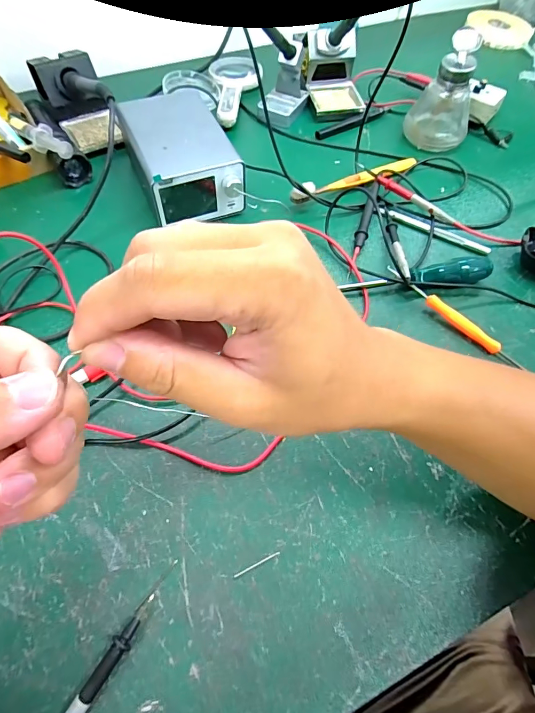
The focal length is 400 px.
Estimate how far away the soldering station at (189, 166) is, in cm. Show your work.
Edge pixels: (164, 94), (206, 221)
Real span ≈ 14.8 cm
Span in pixels = √((206 − 164)² + (221 − 94)²) = 134 px
Depth = focal length × real span ÷ span in pixels = 400 × 14.8 ÷ 134 = 44.2 cm
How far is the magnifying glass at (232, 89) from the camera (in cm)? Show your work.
Edge pixels: (220, 58), (233, 127)
Real span ≈ 10.0 cm
Span in pixels = √((233 − 220)² + (127 − 58)²) = 70 px
Depth = focal length × real span ÷ span in pixels = 400 × 10.0 ÷ 70 = 57.1 cm
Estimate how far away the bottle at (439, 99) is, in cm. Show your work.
Edge pixels: (480, 34), (414, 147)
Real span ≈ 16.5 cm
Span in pixels = √((480 − 414)² + (147 − 34)²) = 131 px
Depth = focal length × real span ÷ span in pixels = 400 × 16.5 ÷ 131 = 50.4 cm
